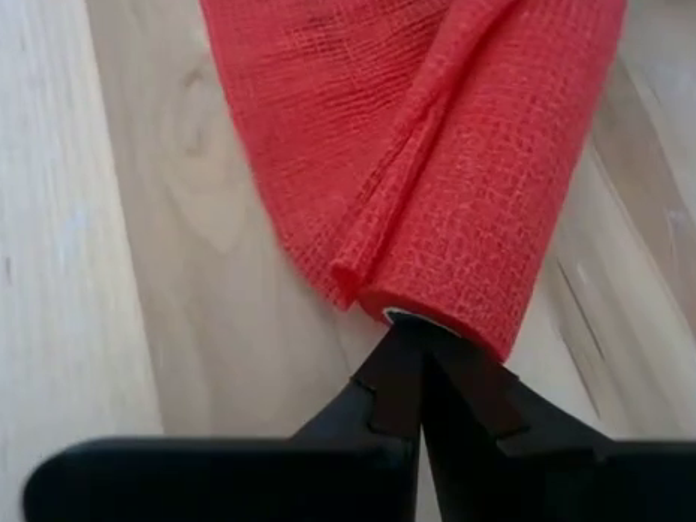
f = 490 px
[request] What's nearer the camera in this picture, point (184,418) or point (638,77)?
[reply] point (184,418)
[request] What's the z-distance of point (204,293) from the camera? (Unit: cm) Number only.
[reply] 11.6
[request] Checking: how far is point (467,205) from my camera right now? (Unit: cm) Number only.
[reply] 9.5
